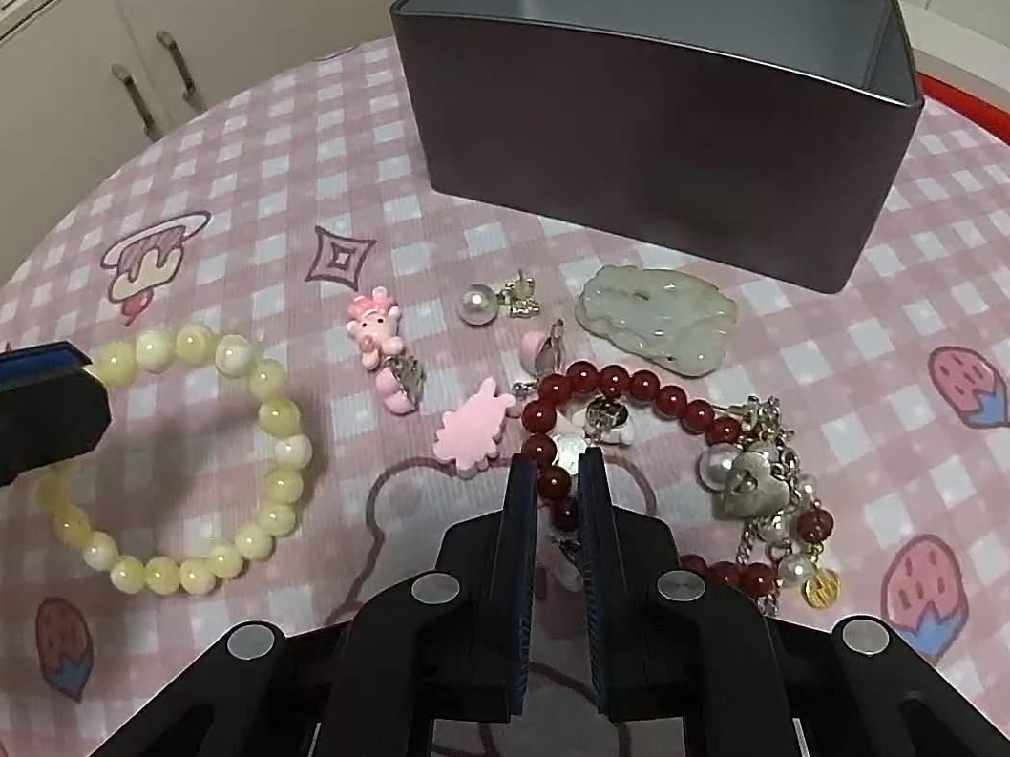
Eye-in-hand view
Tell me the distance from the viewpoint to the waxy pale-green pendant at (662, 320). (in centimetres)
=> 15.3 centimetres
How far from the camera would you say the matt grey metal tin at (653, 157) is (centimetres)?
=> 15.1 centimetres
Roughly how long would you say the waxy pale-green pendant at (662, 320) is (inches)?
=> 1.6 inches
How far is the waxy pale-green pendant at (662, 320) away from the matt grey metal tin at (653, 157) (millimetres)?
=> 43 millimetres
